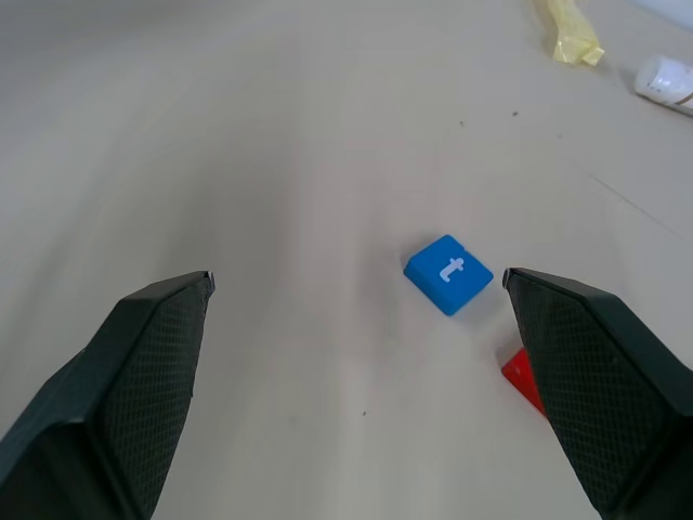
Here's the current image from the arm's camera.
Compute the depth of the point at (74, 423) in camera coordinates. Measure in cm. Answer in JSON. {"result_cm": 5.4}
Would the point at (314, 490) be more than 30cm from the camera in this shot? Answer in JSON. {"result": false}
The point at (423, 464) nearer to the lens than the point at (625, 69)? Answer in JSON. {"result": true}
